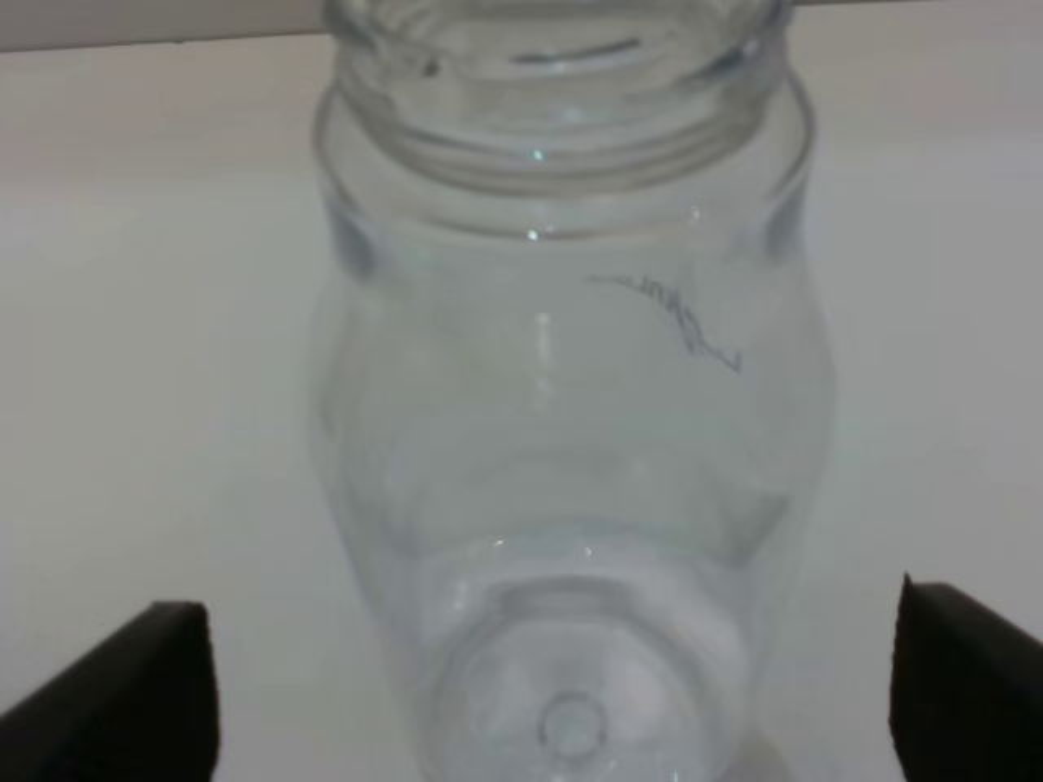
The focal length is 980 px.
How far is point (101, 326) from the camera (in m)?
0.289
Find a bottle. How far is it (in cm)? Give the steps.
Position in the image: (561, 458)
Edge pixels: (315, 391), (833, 391)
Size in the image = 833 − 315 = 518 px
Actual size ≈ 13.4 cm
Distance from the camera = focal length × actual size / size in the image = 980 × 13.4 / 518 = 25.4 cm
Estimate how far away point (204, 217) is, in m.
0.324
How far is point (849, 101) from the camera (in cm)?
33.8
